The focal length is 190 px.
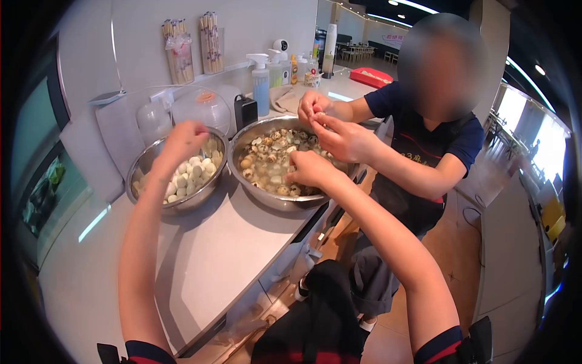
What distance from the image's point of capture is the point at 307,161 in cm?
32.4

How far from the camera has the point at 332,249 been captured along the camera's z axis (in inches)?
45.84

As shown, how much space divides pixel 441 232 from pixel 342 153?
1.555m

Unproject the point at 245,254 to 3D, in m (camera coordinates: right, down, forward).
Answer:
(-0.094, 0.138, 0.322)

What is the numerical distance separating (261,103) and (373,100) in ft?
1.347

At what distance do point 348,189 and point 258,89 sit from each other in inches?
20.08

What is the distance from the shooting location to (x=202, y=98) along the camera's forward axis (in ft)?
1.706

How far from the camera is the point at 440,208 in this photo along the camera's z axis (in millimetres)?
588

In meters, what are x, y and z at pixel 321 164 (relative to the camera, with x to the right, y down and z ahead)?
(0.045, -0.027, 0.310)

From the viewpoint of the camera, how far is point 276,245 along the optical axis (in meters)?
0.339

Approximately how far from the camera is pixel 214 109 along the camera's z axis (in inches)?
21.49

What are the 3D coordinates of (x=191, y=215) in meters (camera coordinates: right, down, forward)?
(-0.232, 0.078, 0.365)

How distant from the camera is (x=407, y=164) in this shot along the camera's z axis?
1.135ft

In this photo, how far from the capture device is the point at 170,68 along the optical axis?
0.421 m

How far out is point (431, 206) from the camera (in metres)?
0.585

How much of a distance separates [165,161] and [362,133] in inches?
12.98
